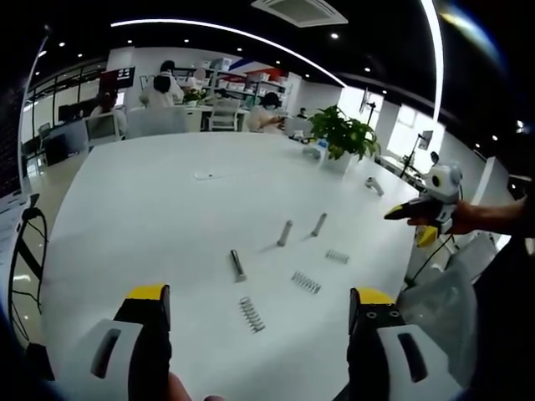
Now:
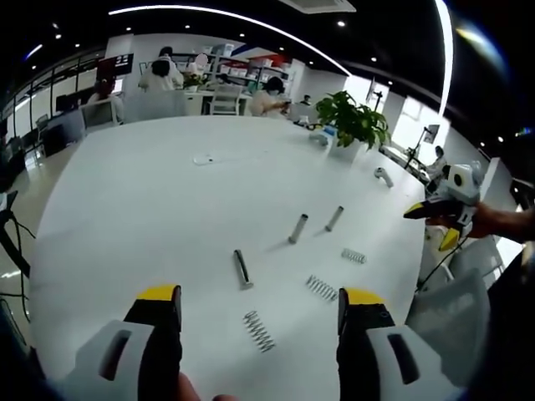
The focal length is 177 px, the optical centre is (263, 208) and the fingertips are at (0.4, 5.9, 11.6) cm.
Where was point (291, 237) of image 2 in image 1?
[279, 241]
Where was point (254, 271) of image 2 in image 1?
[248, 268]
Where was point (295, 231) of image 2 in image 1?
[282, 236]
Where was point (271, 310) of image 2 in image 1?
[263, 299]
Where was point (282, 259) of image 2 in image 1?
[272, 259]
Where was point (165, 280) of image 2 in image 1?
[163, 279]
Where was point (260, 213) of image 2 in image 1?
[253, 221]
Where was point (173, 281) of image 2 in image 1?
[165, 281]
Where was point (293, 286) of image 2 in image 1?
[281, 281]
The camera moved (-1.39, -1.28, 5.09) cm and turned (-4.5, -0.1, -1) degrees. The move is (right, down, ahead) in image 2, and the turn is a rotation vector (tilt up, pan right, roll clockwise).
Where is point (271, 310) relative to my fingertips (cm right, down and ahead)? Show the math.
Same point in image 1: (263, 299)
Lens distortion: too large to triangulate
Estimated depth ≈ 19.7 cm
Right of the camera ≈ 1.0 cm
Down from the camera ≈ 12.9 cm
From the fingertips = (right, down, depth) - fingertips = (1.0, 12.9, 19.7) - (0.4, 5.9, 11.6) = (0.6, 7.0, 8.1) cm
Between the fingers? no
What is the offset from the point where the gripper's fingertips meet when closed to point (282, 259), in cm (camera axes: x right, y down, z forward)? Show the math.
Same point in image 1: (272, 259)
Lens distortion: small
Without the rotation = (272, 259) rotated by (4.5, 0.1, 1) degrees = (271, 244)
Disparity in y = 244 - 259 = -15 px
Pixels from centre = 244 - 208 = 36 px
Depth = (focal length × move down - pixels from centre × move ahead) / disparity = (177 × (-1.28) - 36 × 5.09) / (-15) = (-226.56 - 183.24) / (-15) = -409.8 / (-15) = 27.3 cm
Right of the camera ≈ 3.2 cm
Down from the camera ≈ 8.2 cm
From the fingertips = (right, down, depth) - fingertips = (3.2, 8.2, 27.3) - (0.4, 5.9, 11.6) = (2.8, 2.3, 15.7) cm
Between the fingers? no
